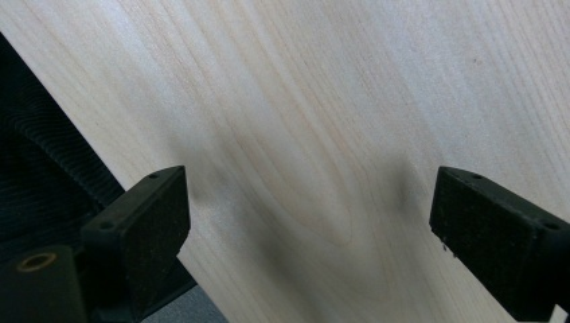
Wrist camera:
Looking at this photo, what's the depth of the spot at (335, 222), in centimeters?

11.2 cm

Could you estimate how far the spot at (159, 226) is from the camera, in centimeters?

7.2 cm

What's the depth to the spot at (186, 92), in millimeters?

101 mm

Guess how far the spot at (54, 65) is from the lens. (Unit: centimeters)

9.9 cm

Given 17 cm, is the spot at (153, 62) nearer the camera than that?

yep

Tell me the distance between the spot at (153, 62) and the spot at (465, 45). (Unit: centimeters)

10.4 cm

